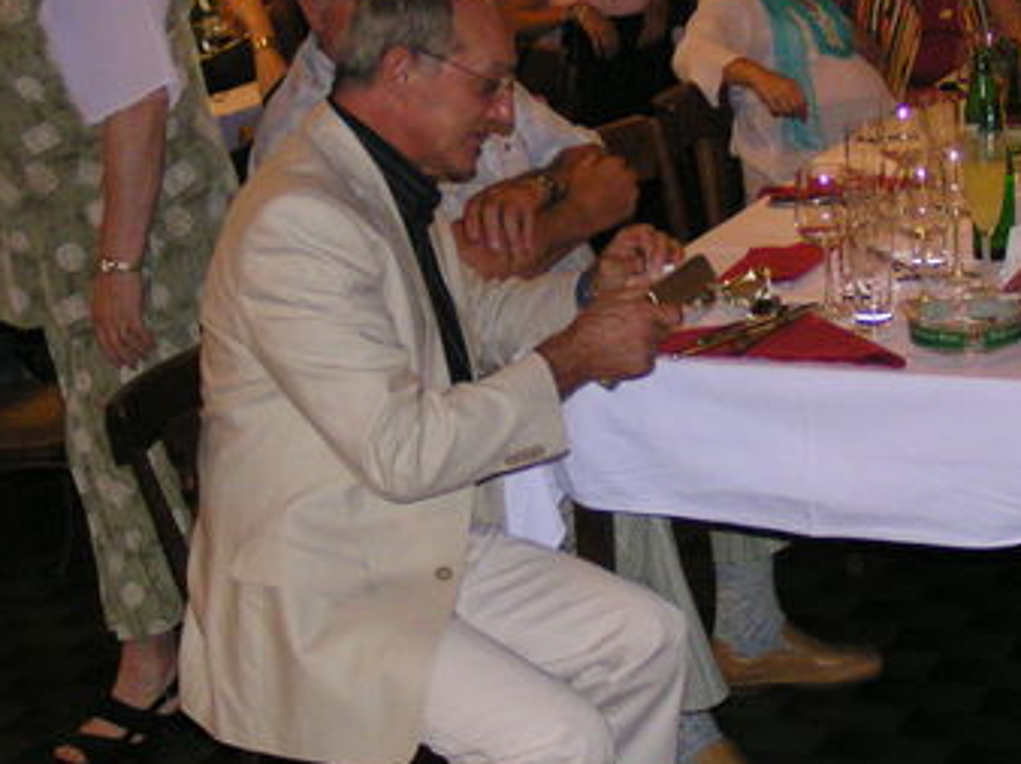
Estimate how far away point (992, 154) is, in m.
2.865
